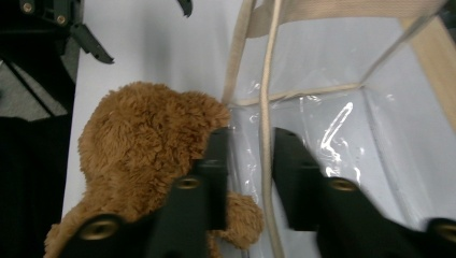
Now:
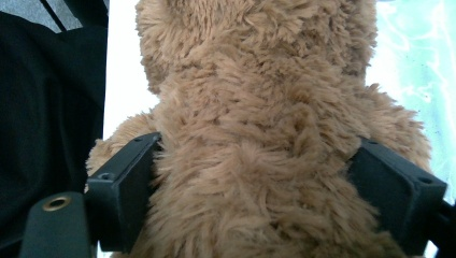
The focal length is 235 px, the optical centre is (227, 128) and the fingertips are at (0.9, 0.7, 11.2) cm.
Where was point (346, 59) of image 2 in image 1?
[188, 166]
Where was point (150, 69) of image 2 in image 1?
[85, 174]
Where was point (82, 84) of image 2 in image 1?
[51, 166]
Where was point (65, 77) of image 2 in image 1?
[39, 164]
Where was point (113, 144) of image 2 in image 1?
[61, 228]
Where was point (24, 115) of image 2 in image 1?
[5, 199]
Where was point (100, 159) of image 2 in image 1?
[51, 240]
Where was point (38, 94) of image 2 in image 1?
[17, 181]
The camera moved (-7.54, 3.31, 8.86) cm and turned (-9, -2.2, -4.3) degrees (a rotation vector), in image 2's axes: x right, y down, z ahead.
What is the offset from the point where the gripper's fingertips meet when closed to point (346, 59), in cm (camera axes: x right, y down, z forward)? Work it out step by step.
Same point in image 1: (188, 166)
Lens distortion: small
Corrected for the turn = (188, 166) rotated by (9, 2.2, 4.3) degrees = (196, 126)
Disparity in x = 196 − 346 = -150 px
Pixels from centre = 196 − 227 = -31 px
Depth = (focal length × move right − pixels from centre × move ahead) / disparity = (235 × (-7.54) − (-31) × 8.86) / (-150) = (-1771.9 − (-274.66)) / (-150) = -1497.24 / (-150) = 10.0 cm
Right of the camera = (x − centre x) × depth / focal length = (346 − 227) × 10.0 / 235 = 5.1 cm
Down from the camera = (y − centre y) × depth / focal length = (59 − 128) × 10.0 / 235 = -2.9 cm
From the fingertips = (right, down, depth) − fingertips = (5.1, -2.9, 10.0) − (0.9, 0.7, 11.2) = (4.2, -3.6, -1.2) cm
If I closed now, would that point be between the fingertips? no
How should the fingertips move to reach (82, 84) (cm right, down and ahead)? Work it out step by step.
Same point in image 1: (51, 166)
Lens distortion: small
Corrected for the turn = (51, 166) rotated by (9, 2.2, 4.3) degrees = (65, 116)
Disparity in y = 116 − 84 = 32 px
Pixels from centre = 116 − 128 = -12 px
Depth = (focal length × move down − pixels from centre × move ahead) / disparity = (235 × 3.31 − (-12) × 8.86) / 32 = (777.85 − (-106.32)) / 32 = 884.17 / 32 = 27.6 cm
Right of the camera ≈ -17.3 cm
Down from the camera ≈ -5.3 cm
From the fingertips = (right, down, depth) − fingertips = (-17.3, -5.3, 27.6) − (0.9, 0.7, 11.2) = (-18.2, -6.0, 16.4) cm
If I closed now, would that point be between the fingertips? no
